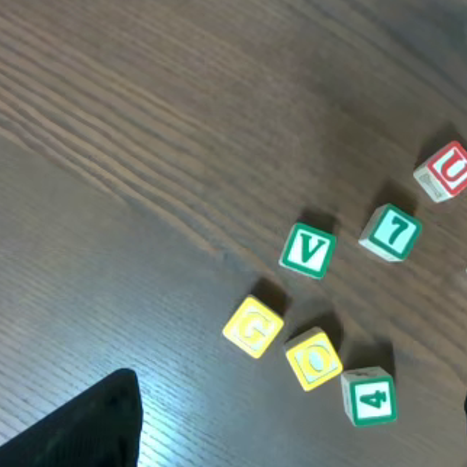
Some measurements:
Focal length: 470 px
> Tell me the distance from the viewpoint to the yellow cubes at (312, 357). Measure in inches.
12.2 inches
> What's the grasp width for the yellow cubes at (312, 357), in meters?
0.030 meters
